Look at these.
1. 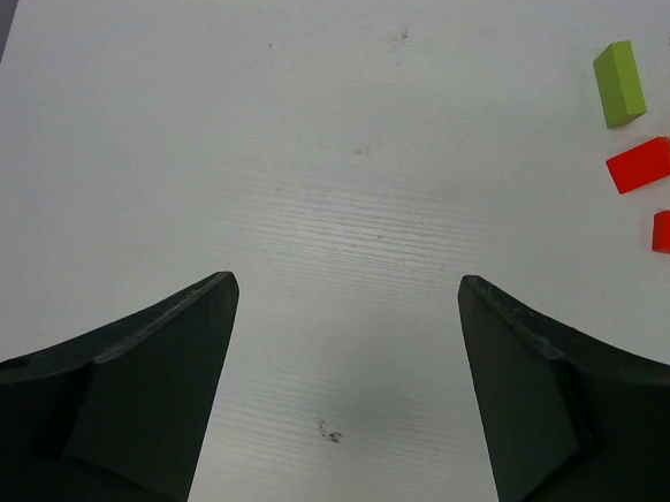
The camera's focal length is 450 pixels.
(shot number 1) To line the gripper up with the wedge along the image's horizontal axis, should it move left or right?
Right.
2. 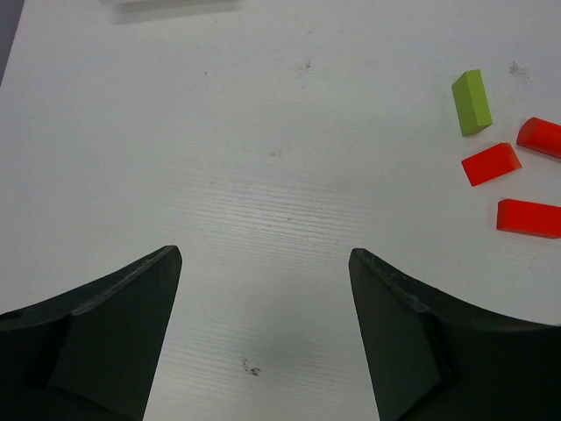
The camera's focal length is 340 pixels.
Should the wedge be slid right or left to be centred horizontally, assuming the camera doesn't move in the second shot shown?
Left.
